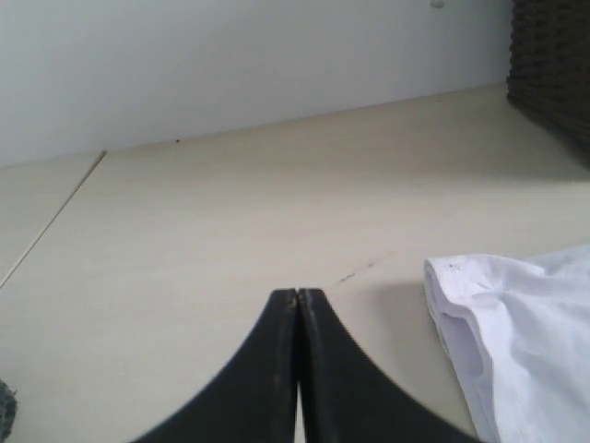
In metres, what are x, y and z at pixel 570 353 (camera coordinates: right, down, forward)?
(0.161, 0.088, 0.267)

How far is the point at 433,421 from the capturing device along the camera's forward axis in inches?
2.47

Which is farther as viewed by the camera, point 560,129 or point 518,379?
point 560,129

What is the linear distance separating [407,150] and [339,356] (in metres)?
0.47

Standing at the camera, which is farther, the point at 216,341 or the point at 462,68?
the point at 462,68

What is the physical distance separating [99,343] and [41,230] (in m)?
0.23

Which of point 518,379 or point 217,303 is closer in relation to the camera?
point 518,379

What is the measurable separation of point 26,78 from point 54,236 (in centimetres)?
27.0

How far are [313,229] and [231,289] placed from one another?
0.10 metres

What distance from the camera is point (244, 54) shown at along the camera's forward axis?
0.62 meters

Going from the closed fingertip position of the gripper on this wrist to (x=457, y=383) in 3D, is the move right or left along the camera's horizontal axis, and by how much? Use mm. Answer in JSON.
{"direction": "right", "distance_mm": 98}

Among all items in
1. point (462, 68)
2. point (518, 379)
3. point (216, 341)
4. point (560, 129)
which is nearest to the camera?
point (518, 379)

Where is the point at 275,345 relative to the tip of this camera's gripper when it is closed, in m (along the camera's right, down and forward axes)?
(-0.005, -0.004, -0.033)

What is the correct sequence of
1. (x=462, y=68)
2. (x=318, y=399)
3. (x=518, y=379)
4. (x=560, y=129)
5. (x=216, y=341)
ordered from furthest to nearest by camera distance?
1. (x=462, y=68)
2. (x=560, y=129)
3. (x=216, y=341)
4. (x=518, y=379)
5. (x=318, y=399)

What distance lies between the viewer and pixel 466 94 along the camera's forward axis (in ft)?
2.08

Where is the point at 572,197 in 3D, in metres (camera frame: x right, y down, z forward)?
(0.248, -0.003, 0.407)

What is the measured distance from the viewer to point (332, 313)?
0.332ft

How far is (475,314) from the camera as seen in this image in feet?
0.93

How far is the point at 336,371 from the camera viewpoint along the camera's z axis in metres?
0.08

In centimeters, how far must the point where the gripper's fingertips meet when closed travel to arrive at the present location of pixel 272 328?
2.7

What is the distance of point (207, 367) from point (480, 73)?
1.767 feet

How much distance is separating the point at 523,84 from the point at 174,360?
19.36 inches

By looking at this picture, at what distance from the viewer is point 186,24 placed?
1.972 feet

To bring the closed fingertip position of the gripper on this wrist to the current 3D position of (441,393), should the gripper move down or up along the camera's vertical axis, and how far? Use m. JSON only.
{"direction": "down", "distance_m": 0.083}

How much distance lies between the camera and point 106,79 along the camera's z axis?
643 mm

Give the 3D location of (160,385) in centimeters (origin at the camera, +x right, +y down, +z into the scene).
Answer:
(-9.2, 12.8, 31.8)

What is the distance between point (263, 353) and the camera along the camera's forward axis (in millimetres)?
84
